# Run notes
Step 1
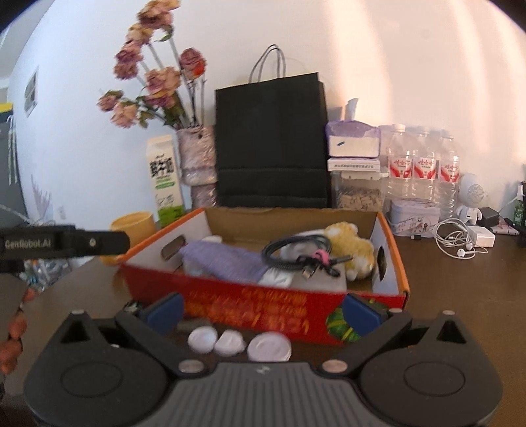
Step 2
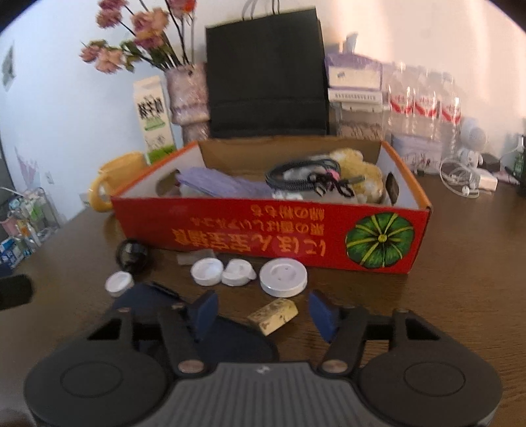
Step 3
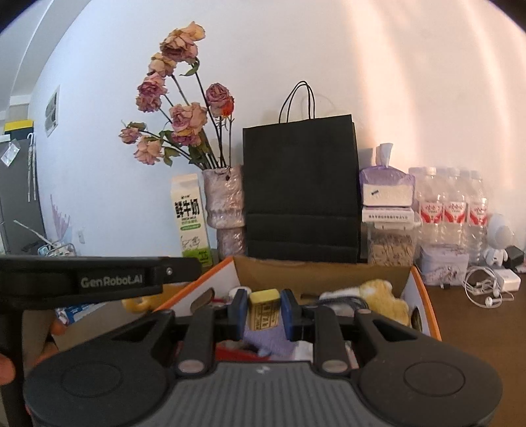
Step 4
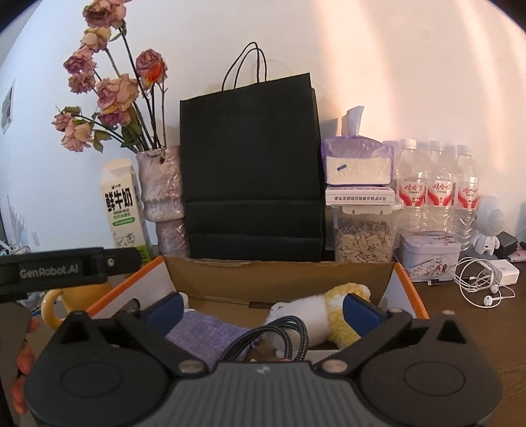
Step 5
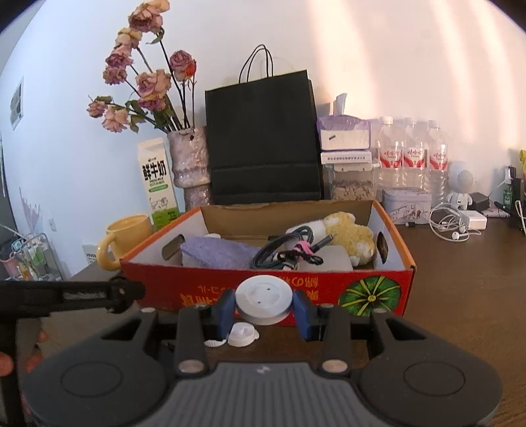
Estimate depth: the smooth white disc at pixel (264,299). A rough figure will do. roughly 0.13 m
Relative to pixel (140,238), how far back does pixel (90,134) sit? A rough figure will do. roughly 0.37 m
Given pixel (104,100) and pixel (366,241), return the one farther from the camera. pixel (104,100)
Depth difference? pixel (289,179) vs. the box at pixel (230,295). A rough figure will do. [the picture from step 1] roughly 0.28 m
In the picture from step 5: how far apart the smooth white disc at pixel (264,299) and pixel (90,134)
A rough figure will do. roughly 1.10 m
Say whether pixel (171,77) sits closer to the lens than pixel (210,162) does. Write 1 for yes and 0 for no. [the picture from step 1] 1
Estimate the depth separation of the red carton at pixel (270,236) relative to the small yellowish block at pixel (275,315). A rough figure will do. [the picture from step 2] roughly 0.05 m
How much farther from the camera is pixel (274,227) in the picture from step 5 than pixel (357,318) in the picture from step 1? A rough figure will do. 0.34 m
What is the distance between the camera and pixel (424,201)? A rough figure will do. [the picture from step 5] roughly 0.43 m
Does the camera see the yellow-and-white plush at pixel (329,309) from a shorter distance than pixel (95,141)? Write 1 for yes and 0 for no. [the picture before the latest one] 1
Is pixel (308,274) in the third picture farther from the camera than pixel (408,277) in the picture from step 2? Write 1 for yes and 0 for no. 1
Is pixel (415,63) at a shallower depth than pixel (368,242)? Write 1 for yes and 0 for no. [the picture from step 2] 0
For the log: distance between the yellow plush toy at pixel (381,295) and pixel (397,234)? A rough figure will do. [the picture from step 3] roughly 0.18 m
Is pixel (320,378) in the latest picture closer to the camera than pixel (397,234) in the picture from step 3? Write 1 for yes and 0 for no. 1
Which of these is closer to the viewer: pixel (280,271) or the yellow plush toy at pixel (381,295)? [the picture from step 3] the yellow plush toy at pixel (381,295)
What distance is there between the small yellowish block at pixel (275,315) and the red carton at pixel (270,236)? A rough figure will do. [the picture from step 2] roughly 0.07 m
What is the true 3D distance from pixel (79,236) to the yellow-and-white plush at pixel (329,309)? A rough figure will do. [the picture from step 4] roughly 1.01 m
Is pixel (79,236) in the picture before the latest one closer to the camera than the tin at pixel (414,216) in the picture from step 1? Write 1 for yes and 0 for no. 0
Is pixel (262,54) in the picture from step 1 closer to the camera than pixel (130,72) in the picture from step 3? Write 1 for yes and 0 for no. 1
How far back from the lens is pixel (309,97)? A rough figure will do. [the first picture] roughly 0.42 m
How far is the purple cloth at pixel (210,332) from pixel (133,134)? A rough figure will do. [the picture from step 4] roughly 0.41 m
